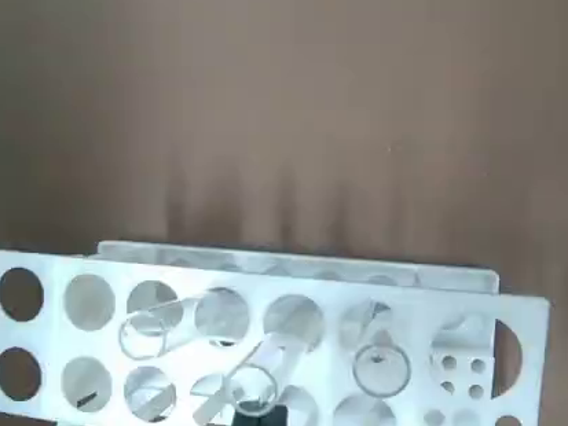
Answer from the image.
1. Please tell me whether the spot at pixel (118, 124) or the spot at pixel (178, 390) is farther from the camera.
spot at pixel (118, 124)
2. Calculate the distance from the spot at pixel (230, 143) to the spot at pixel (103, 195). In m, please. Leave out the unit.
0.082
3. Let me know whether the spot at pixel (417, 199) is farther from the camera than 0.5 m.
No.
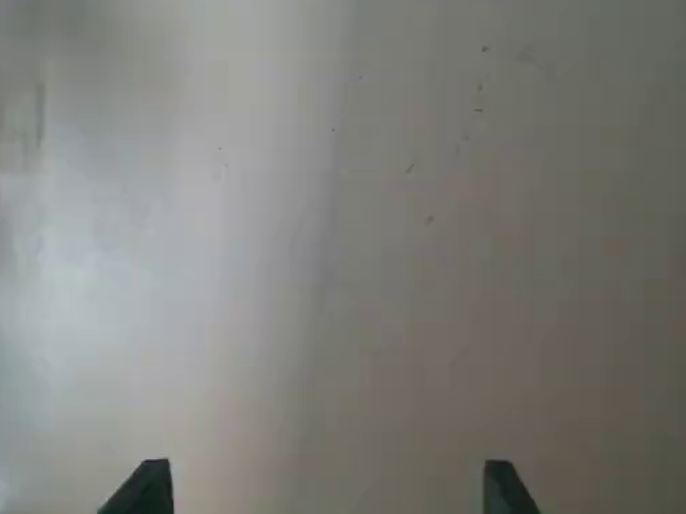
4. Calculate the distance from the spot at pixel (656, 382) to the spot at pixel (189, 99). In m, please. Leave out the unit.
0.584
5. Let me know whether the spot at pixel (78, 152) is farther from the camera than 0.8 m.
No.
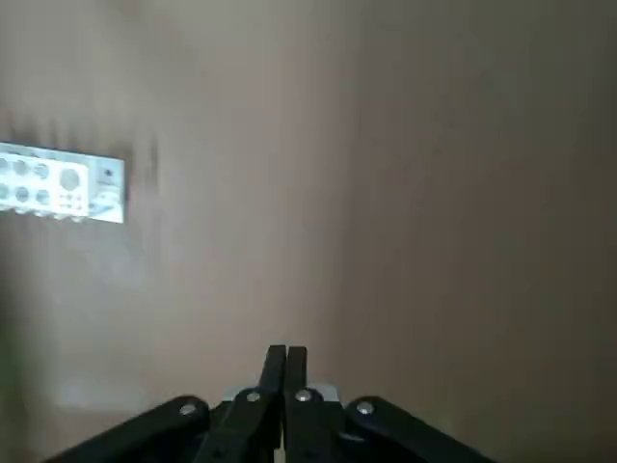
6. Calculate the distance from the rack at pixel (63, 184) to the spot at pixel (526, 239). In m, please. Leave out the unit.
0.667
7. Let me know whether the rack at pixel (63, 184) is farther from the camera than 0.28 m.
Yes.
